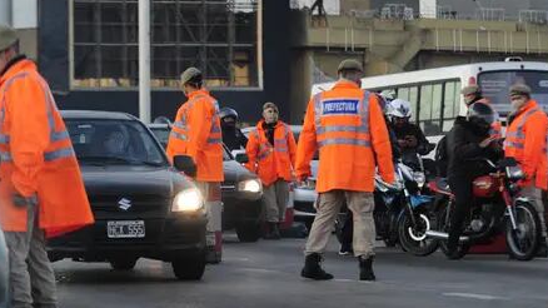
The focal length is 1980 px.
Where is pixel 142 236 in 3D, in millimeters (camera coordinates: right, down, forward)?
(-1063, 660, 15925)

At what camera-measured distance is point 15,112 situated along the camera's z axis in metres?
10.4

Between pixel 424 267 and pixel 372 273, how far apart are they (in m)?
2.16

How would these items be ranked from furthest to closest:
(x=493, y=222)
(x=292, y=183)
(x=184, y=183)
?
1. (x=292, y=183)
2. (x=493, y=222)
3. (x=184, y=183)

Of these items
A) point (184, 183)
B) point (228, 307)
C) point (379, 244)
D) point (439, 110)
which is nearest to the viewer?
point (228, 307)

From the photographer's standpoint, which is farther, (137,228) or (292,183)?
(292,183)

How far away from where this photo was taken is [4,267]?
9.10 m

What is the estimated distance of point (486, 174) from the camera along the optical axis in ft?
65.3

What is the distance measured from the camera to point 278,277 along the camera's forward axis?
56.4 ft

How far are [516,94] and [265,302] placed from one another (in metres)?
7.42

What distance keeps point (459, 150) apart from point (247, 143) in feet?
27.1

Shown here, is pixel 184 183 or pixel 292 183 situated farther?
pixel 292 183

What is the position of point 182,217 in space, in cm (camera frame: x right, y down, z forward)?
(-75, 51, 1611)

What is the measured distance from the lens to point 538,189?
67.1 feet

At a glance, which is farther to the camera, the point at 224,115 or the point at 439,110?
the point at 439,110

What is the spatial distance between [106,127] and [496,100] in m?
21.7

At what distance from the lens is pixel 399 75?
44.2 m

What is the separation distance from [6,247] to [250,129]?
65.7 feet

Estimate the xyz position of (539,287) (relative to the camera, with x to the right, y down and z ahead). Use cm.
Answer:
(210, 105, 1569)

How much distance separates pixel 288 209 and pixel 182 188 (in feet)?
36.5

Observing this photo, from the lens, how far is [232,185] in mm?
24992

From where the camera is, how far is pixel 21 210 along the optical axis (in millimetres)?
10300

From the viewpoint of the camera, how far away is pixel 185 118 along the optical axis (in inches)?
742
